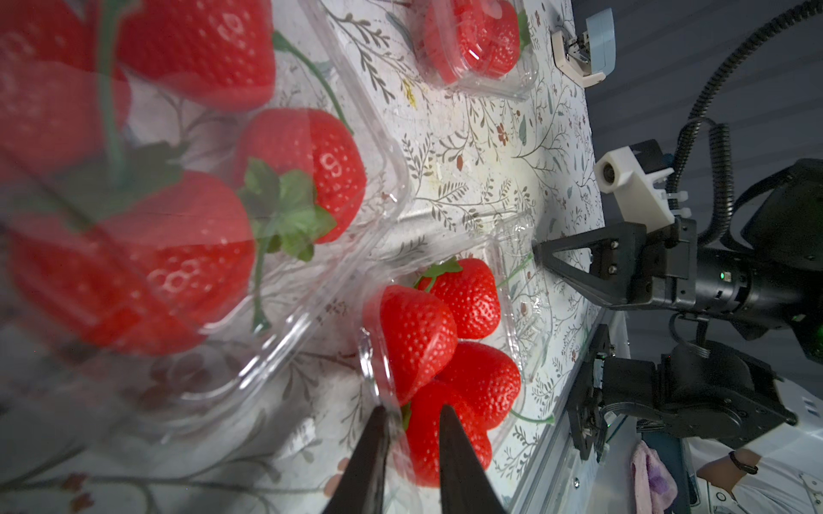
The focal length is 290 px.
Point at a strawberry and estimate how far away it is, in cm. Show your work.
Position in the image: (461, 282)
Edges: (442, 264), (496, 328)
Apparent span = sqrt((496 - 442)^2 + (328 - 264)^2) = 84 px
Real span ≈ 3.9 cm
Depth = focal length * real span / apparent span = 290 * 3.9 / 84 = 13.5 cm
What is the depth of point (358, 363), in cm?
12.6
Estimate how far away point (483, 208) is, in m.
0.216
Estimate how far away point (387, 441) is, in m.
0.089
